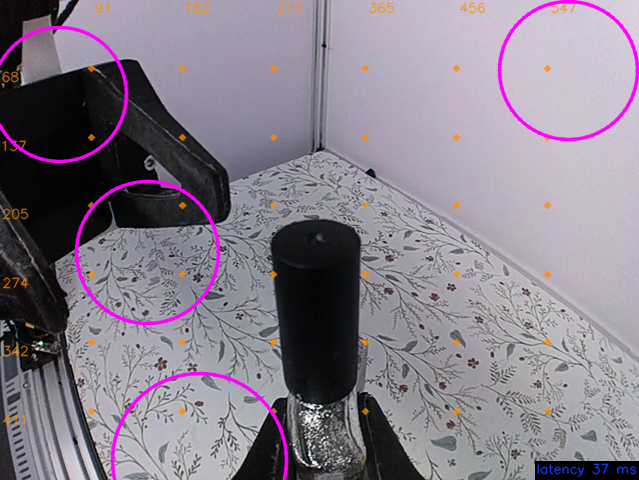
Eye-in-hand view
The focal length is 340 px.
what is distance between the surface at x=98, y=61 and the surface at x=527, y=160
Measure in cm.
~77.4 centimeters
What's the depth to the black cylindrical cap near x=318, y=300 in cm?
~5.1 centimeters
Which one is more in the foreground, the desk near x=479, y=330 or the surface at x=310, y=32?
The desk near x=479, y=330
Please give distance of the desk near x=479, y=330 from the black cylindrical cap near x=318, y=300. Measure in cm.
~48.9 centimeters
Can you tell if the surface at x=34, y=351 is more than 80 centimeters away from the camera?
No
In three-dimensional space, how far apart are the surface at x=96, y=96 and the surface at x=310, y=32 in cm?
~77.2 centimeters
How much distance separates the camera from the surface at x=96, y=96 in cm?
~9.6 centimeters
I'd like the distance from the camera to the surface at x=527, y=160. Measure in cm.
~49.2 centimeters
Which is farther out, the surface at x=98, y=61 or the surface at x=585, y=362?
The surface at x=98, y=61
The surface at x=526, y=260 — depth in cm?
~56.1 centimeters
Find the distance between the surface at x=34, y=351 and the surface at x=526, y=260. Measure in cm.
~85.0 centimeters
